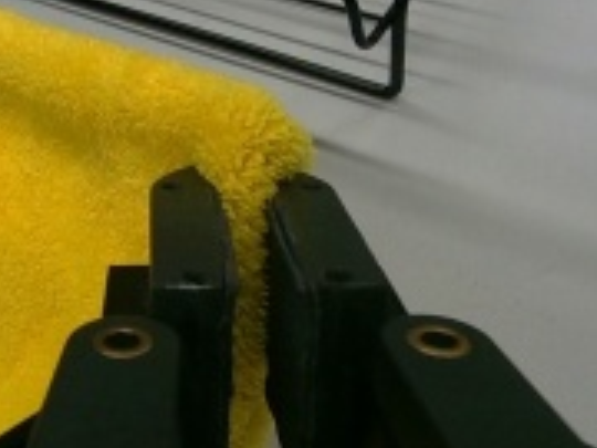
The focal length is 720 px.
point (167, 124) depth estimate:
106mm
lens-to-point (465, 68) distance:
242mm
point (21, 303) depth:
135mm
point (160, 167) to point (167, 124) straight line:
9mm
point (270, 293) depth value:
92mm
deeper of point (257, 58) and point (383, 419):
Point (257, 58)
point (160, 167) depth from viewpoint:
112mm
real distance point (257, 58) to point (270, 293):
176mm
